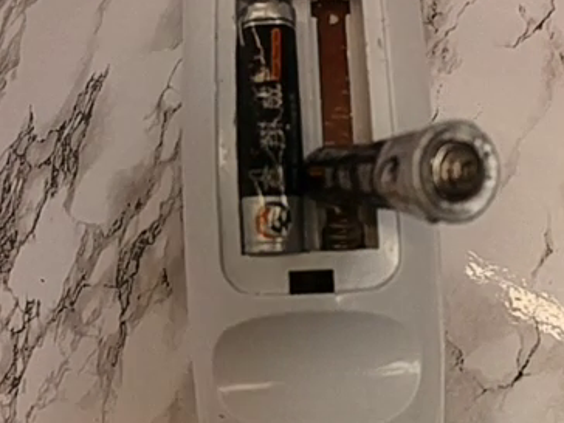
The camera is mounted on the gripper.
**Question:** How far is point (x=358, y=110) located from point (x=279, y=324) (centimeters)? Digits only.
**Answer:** 3.7

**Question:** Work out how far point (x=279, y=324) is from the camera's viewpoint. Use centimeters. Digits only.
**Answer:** 8.0

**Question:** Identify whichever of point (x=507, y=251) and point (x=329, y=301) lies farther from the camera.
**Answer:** point (x=507, y=251)

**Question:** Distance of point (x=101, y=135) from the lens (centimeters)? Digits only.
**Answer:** 24.6

